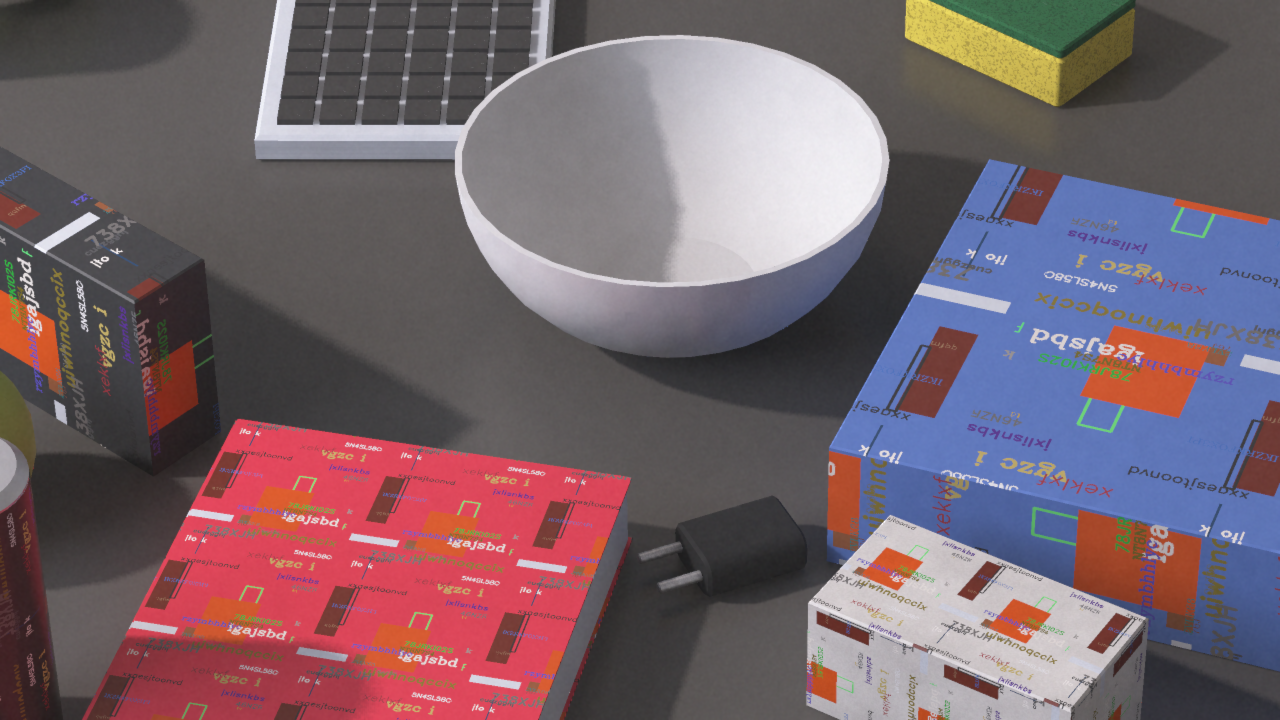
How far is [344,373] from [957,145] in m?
0.31

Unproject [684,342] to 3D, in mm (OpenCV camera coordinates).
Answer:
(18, -7, 1675)

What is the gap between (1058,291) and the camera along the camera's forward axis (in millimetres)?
1661

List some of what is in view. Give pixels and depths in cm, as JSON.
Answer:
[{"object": "plug", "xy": [734, 547], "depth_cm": 160.1}, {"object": "box", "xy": [965, 639], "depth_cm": 150.6}]

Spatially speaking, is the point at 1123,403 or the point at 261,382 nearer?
the point at 1123,403

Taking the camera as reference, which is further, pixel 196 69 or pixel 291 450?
pixel 196 69

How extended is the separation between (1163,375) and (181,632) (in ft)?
1.30

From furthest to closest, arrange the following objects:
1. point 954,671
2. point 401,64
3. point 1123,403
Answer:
1. point 401,64
2. point 1123,403
3. point 954,671

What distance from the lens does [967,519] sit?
5.186ft

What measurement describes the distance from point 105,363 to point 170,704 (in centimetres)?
18.9

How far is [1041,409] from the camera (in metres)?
1.60

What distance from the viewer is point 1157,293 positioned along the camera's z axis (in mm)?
1659

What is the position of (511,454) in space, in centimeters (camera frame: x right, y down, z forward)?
(-5.3, 3.9, 167.7)

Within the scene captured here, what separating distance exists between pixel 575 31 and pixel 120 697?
51.7 cm

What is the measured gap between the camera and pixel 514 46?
188.2 centimetres

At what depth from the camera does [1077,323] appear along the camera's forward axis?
64.72 inches

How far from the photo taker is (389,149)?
1835 mm

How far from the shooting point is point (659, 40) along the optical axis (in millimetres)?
1784
